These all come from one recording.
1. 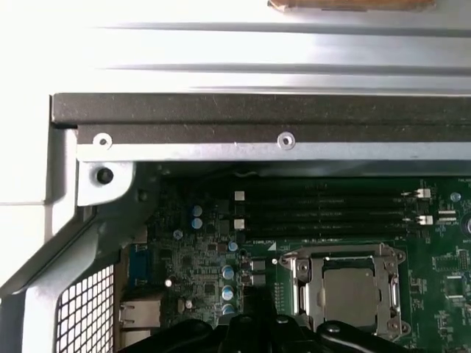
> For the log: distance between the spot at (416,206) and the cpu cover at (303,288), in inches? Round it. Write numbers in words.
four inches
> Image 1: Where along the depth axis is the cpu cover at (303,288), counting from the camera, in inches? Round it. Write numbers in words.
nine inches
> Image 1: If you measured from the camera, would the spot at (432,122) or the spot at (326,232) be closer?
the spot at (432,122)
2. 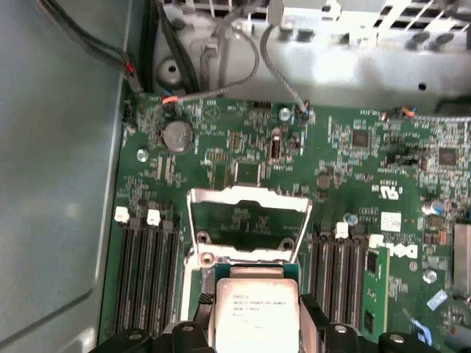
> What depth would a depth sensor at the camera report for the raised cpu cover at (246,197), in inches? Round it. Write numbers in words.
six inches
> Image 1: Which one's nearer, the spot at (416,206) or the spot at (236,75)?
the spot at (416,206)
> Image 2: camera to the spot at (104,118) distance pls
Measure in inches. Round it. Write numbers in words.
seven inches
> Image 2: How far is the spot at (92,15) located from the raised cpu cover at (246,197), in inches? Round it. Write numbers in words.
five inches
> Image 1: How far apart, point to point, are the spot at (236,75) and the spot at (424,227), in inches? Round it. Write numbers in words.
eight inches
